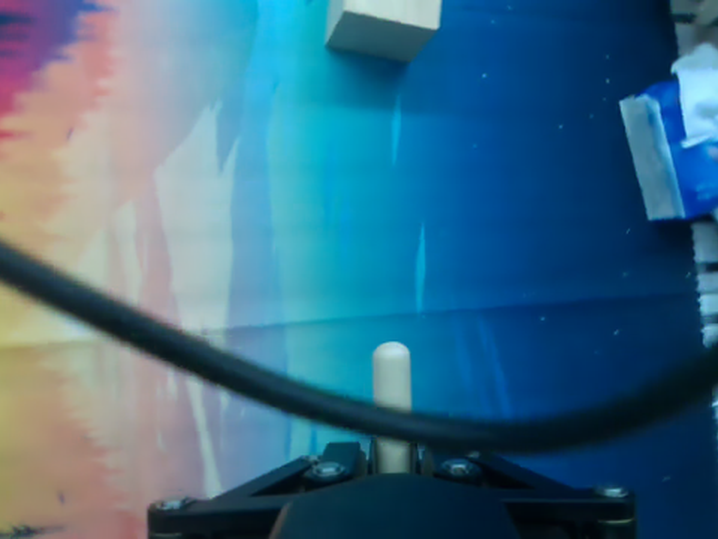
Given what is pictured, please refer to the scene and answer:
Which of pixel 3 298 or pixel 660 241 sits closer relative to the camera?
pixel 3 298

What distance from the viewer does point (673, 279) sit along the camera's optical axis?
49.4 centimetres

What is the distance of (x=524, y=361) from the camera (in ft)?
1.520

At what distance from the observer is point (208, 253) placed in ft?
1.395

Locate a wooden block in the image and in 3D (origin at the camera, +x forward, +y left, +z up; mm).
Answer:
(385, 24), at (408, -16, 148)

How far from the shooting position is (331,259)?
0.441 meters

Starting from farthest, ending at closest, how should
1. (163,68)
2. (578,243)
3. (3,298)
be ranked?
(578,243) > (163,68) > (3,298)

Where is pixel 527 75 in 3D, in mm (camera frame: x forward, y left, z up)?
(481, -122, 140)

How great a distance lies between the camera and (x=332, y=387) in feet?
1.425

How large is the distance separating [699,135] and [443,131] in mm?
175

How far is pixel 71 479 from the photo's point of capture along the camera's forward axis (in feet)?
1.310

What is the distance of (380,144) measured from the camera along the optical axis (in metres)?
0.454

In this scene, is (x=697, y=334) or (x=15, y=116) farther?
(x=697, y=334)

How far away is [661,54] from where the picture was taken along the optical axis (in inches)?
19.95

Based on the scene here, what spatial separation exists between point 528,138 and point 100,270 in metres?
0.297

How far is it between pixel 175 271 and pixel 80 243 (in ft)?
0.182

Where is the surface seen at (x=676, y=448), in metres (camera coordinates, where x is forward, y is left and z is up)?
(0.482, -0.232, -0.131)

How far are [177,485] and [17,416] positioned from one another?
97 millimetres
